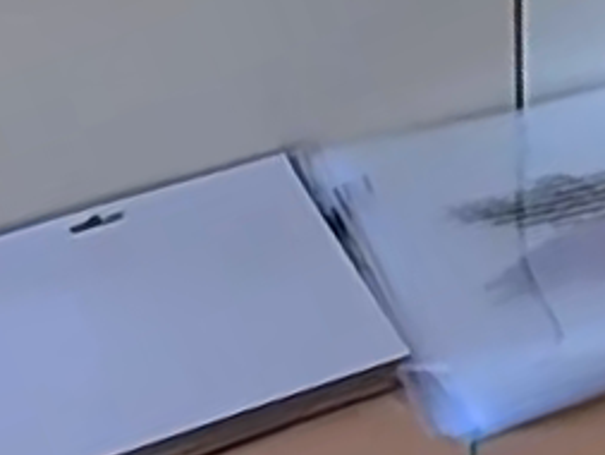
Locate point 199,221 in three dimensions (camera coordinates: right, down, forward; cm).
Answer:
(-4.9, -0.3, 66.9)

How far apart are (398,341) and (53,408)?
0.479ft

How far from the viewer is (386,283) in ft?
2.023

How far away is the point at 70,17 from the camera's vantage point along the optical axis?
709 mm

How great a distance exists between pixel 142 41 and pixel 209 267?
142 millimetres

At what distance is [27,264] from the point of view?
2.156 ft

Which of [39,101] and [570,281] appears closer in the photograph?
[570,281]

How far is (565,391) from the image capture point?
56.7cm

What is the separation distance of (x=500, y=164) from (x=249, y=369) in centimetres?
18.7

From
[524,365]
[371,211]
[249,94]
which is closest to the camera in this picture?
[524,365]

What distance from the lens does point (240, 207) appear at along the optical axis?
67.1 centimetres

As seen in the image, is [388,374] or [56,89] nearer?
[388,374]

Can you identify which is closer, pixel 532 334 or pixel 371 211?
pixel 532 334

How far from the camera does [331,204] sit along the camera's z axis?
2.181 feet

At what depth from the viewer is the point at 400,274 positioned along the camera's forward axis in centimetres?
62.0

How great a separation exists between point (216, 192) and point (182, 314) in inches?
3.32

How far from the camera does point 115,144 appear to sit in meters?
0.728

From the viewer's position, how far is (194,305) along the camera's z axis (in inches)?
24.59

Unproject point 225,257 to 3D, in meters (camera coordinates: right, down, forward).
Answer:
(-0.035, 0.014, 0.647)

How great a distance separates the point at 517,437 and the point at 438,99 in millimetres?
235

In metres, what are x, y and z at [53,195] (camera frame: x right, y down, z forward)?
(-0.127, -0.016, 0.725)

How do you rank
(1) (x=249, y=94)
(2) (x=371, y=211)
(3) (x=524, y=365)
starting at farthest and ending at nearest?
1. (1) (x=249, y=94)
2. (2) (x=371, y=211)
3. (3) (x=524, y=365)

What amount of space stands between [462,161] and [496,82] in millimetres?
57
